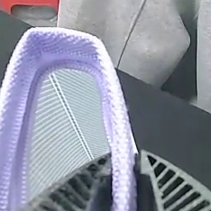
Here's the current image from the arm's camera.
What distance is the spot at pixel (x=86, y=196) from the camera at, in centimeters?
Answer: About 11.9 cm.
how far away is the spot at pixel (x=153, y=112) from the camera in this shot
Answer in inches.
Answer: About 21.8 in.
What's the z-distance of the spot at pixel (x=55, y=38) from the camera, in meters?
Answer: About 0.173 m.
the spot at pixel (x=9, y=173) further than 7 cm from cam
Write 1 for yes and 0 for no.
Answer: 1
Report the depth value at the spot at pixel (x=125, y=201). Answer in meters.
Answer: About 0.129 m.
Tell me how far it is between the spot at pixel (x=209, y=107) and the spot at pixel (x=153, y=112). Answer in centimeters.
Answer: About 10.9 cm.
